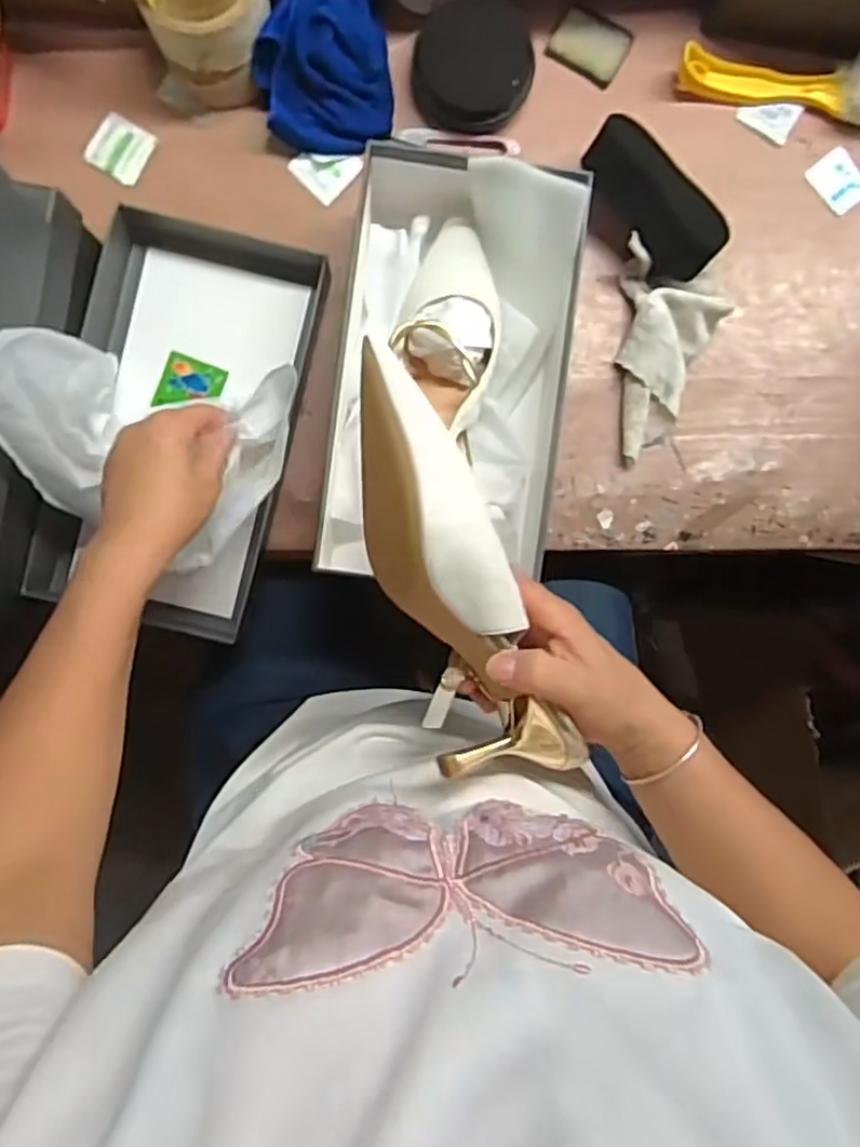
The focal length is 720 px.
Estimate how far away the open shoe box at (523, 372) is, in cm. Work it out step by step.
Endpoints: (424, 149), (368, 575)
True size ≈ 31.8 cm
Size in the image = √((424 − 368)² + (575 − 149)²) = 430 px
Depth = focal length × true size / size in the image = 720 × 31.8 / 430 = 53.2 cm
